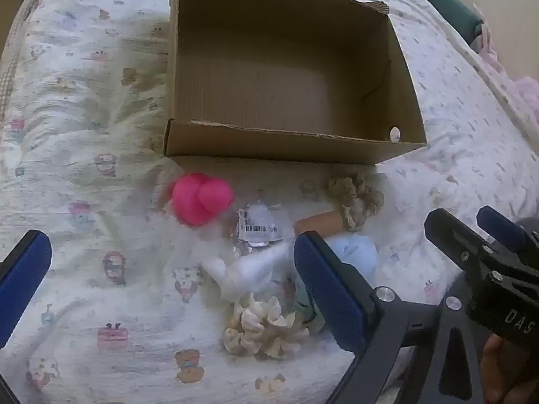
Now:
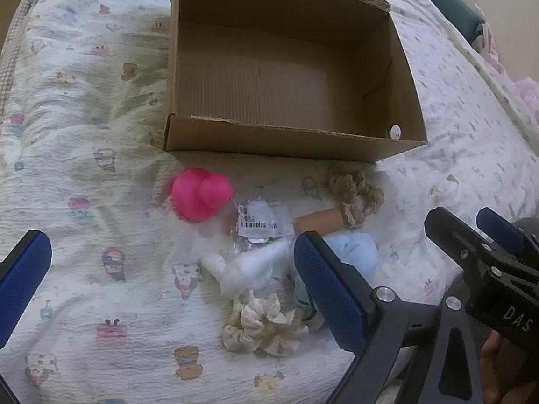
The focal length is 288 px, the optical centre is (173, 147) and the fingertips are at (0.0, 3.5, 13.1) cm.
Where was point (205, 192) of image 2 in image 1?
[205, 196]
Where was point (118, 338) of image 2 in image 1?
[119, 342]
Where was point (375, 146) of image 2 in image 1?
[374, 149]
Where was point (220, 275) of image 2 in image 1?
[220, 278]
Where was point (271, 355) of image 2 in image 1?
[272, 358]
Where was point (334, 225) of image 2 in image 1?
[334, 227]
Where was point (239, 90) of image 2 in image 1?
[238, 94]
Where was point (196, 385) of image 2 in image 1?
[197, 388]
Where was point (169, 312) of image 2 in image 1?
[169, 316]
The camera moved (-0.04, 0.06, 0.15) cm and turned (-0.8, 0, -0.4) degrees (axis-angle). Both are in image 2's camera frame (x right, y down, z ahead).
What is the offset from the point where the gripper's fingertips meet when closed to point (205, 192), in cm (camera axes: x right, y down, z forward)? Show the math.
Same point in image 1: (205, 196)
Lens distortion: small
With the camera's turn undone = (205, 196) rotated by (0.8, 0, 0.4) degrees = (205, 192)
Shift in x = 205 - 205 = 0 px, too small to triangulate
Estimated depth ≈ 23.1 cm
Right of the camera = (x - centre x) · depth / focal length = (205 - 173) · 23.1 / 288 = 2.6 cm
Down from the camera = (y - centre y) · depth / focal length = (192 - 147) · 23.1 / 288 = 3.6 cm
Offset = (right, down, depth) - fingertips = (2.6, 3.6, 23.1) - (0.0, 3.5, 13.1) = (2.6, 0.1, 10.0) cm
Would the fingertips close on that exact spot? no
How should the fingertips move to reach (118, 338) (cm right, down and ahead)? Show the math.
Same point in image 1: (119, 342)
Lens distortion: too large to triangulate
Estimated depth ≈ 17.3 cm
Right of the camera ≈ -3.9 cm
Down from the camera ≈ 13.9 cm
Offset = (right, down, depth) - fingertips = (-3.9, 13.9, 17.3) - (0.0, 3.5, 13.1) = (-3.9, 10.4, 4.2) cm
Would the fingertips close on that exact spot? no
